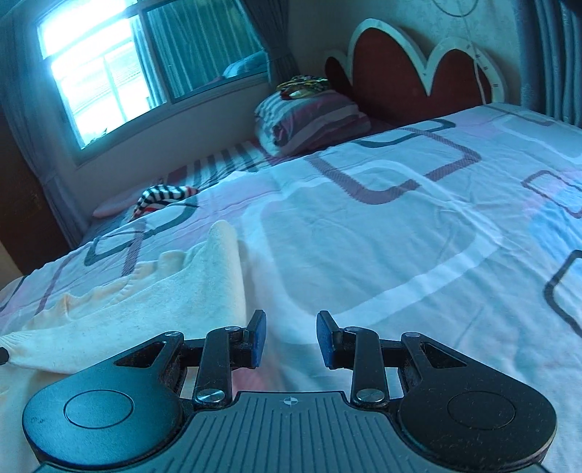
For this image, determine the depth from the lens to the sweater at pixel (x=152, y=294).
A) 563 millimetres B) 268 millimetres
B
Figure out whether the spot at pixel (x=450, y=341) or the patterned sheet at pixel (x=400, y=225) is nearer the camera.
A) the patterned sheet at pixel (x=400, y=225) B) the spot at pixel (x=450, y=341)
B
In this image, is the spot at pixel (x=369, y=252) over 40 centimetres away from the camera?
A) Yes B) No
B
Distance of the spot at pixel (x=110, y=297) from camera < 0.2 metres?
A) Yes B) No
B
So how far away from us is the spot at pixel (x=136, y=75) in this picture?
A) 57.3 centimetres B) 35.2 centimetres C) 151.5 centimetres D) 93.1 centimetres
C
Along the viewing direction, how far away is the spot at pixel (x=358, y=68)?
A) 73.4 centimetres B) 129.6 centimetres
B
